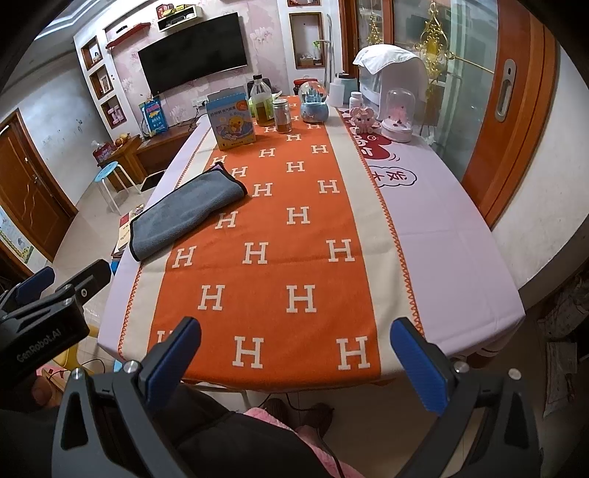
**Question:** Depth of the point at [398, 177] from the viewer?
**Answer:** ~49.4 centimetres

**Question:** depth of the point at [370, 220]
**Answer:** ~42.0 centimetres

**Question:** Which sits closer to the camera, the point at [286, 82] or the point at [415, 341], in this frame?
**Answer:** the point at [415, 341]

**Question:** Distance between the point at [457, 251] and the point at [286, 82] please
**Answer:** ~228.2 centimetres

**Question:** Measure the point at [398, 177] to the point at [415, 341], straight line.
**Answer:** ~50.9 centimetres

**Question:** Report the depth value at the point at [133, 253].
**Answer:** ~39.5 centimetres

